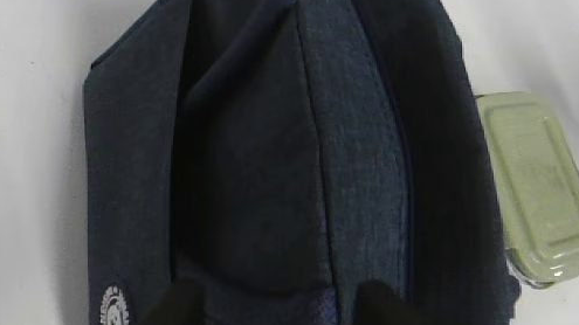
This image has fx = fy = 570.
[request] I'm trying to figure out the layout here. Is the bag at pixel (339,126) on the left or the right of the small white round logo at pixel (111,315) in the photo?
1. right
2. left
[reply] 1. right
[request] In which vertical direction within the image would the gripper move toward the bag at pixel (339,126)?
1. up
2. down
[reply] 1. up
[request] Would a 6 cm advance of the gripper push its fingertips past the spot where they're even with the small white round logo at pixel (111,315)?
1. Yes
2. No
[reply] 2. No
